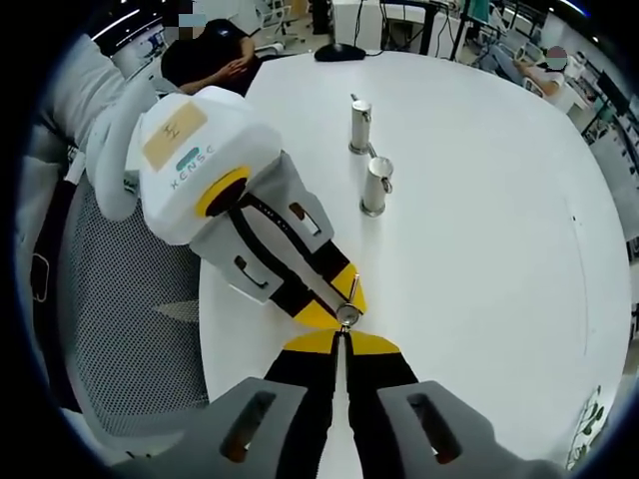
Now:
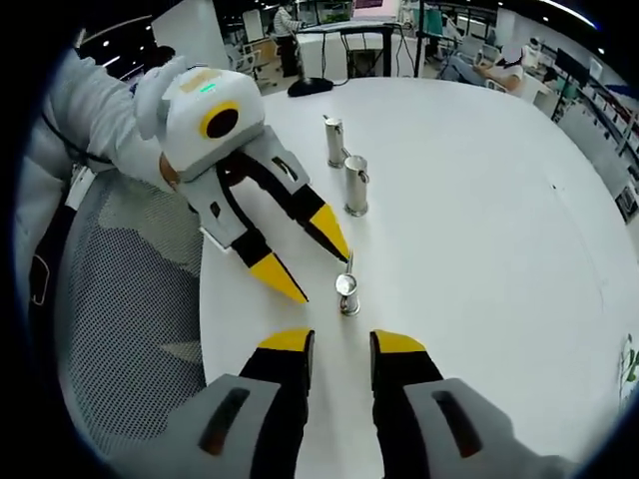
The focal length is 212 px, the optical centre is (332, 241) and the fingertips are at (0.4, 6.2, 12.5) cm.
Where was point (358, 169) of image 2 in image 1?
[382, 175]
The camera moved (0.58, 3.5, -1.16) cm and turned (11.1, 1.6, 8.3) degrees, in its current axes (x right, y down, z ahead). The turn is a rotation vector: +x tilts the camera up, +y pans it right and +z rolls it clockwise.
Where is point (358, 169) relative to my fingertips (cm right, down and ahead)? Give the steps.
Match in image 1: (382, 175)
Lens distortion: small
With the camera's turn undone = (382, 175) rotated by (-11.1, -1.6, -8.3) degrees = (367, 212)
Shift in y = 212 - 169 = 43 px
Pixels from centre = 212 - 241 = -29 px
Depth = (focal length · move down - pixels from centre · move ahead) / shift = (212 · 3.5 - (-29) · (-1.16)) / 43 = (742 - 33.64) / 43 = 708.36 / 43 = 16.5 cm
Right of the camera ≈ 2.2 cm
Down from the camera ≈ -5.9 cm
From the fingertips = (right, down, depth) - fingertips = (2.2, -5.9, 16.5) - (0.4, 6.2, 12.5) = (1.8, -12.1, 4.0) cm
Between the fingers? no
